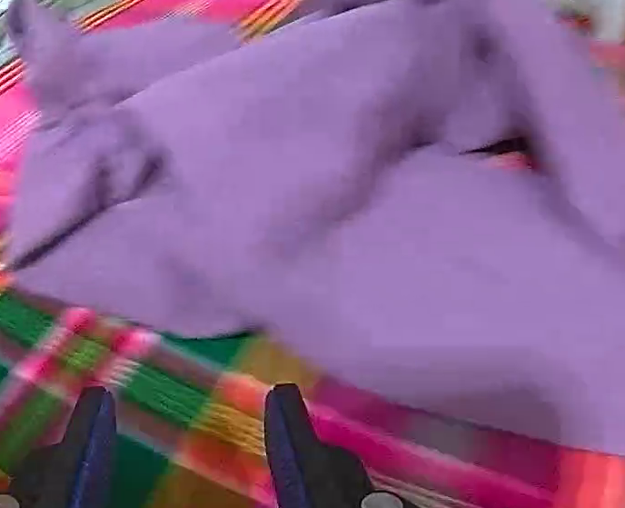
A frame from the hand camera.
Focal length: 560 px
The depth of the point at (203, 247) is 8.5 inches.
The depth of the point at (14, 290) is 8.7 inches.
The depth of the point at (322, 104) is 8.6 inches.
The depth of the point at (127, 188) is 9.7 inches.
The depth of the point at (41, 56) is 10.7 inches.
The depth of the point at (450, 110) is 10.8 inches.
